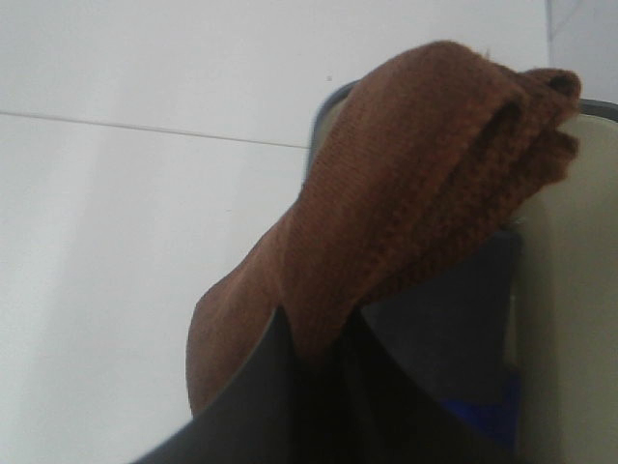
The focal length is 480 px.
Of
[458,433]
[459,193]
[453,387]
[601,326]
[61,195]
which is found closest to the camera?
[458,433]

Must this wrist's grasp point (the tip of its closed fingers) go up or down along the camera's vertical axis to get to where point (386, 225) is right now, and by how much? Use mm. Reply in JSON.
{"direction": "up", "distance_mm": 29}

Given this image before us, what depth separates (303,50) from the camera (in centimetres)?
59.1

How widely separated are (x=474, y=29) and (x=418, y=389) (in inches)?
24.76

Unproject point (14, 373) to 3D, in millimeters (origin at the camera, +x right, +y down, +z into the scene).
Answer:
(-274, 147, 453)

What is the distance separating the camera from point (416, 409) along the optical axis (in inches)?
2.90

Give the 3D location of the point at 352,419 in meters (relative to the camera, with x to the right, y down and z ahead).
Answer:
(0.007, 0.033, 0.079)

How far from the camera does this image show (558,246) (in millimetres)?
444

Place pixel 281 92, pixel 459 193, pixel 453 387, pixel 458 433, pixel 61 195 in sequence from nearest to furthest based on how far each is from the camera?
pixel 458 433 < pixel 459 193 < pixel 453 387 < pixel 61 195 < pixel 281 92

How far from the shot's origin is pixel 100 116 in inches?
21.44

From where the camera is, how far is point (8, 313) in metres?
0.470

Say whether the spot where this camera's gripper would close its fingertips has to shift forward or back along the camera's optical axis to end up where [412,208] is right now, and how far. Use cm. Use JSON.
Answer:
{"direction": "back", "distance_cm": 2.9}

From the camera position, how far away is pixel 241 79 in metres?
0.572

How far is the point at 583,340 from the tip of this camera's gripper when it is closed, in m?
0.365

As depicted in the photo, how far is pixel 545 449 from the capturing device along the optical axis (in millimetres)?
426

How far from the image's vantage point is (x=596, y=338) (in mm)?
386

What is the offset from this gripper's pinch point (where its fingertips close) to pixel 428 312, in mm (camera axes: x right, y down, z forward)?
(110, 59, 329)

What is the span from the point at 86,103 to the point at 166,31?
0.130 metres

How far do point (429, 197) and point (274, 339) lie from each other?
0.041 meters

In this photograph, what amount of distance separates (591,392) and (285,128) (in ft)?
1.267

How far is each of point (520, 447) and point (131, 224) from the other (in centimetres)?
43.8

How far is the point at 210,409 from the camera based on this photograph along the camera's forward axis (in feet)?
0.243

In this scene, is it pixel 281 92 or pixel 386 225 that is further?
pixel 281 92

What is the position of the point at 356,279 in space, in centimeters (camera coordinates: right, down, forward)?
(1.0, 1.3, 9.7)

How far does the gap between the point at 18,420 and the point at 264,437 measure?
47.9cm

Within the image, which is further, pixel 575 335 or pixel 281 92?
pixel 281 92

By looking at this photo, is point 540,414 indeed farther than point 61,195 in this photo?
No
